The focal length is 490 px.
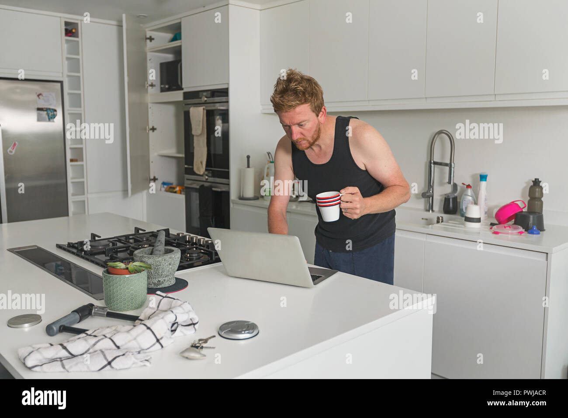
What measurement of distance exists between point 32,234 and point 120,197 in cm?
252

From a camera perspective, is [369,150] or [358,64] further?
[358,64]

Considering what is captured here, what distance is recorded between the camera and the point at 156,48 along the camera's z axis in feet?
14.6

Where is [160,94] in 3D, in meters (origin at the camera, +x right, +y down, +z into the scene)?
(-1.12, -1.04, 4.49)

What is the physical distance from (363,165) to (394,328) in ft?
2.70

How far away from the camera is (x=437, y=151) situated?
3.17m

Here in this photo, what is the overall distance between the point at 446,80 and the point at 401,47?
14.7 inches

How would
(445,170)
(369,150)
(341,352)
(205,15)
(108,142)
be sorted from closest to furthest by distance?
(341,352) < (369,150) < (445,170) < (205,15) < (108,142)

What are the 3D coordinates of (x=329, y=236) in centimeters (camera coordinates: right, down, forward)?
(19, 12, 209)

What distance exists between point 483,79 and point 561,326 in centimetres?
129

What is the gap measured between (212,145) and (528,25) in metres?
2.37

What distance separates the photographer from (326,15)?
131 inches

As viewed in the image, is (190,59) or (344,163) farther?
(190,59)

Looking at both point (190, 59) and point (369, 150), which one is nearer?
point (369, 150)

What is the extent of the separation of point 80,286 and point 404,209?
7.51 feet

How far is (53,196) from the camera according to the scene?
441 cm

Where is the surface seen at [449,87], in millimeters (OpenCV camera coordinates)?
(922, -676, 2752)

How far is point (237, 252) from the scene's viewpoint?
1.59 meters

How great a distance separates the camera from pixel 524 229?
255 cm

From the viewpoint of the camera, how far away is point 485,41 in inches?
102

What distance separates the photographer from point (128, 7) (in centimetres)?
396

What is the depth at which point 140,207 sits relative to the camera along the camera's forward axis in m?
4.96

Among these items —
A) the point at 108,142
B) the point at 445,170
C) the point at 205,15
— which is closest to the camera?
the point at 445,170
